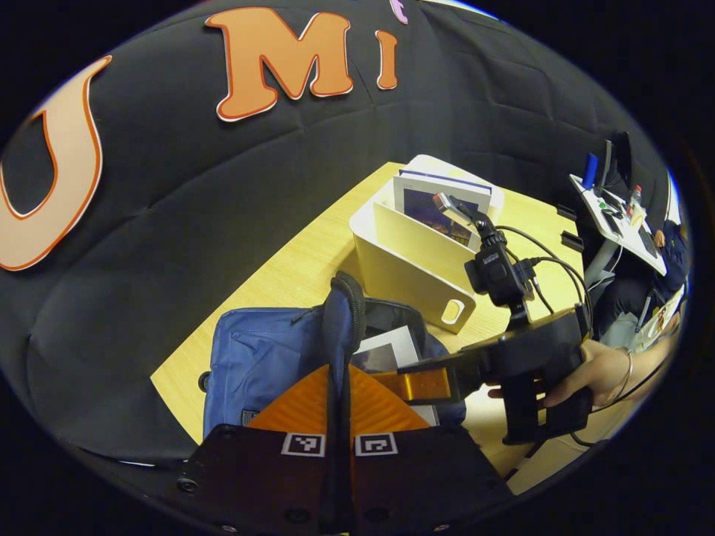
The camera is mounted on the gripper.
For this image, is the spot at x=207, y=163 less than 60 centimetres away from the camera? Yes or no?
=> yes
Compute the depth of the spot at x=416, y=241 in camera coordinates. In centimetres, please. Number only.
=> 41.5
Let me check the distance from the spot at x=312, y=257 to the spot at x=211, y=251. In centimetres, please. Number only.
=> 23.5
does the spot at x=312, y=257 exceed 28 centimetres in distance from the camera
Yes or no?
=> yes
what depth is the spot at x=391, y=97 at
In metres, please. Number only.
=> 0.556
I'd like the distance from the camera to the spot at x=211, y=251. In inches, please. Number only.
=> 14.8
